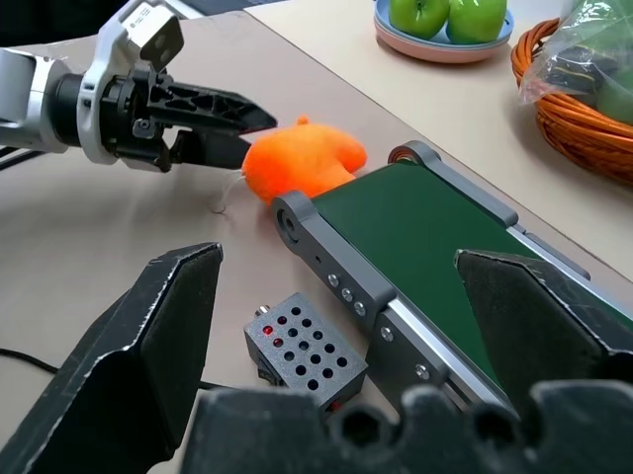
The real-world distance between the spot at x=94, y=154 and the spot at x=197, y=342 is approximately 22.3 cm.
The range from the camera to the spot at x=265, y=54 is 51.4 cm.
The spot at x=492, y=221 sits 23.2 cm from the camera.
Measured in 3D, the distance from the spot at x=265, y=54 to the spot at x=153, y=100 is 31.2 cm.
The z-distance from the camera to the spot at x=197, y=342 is 8.2 cm.
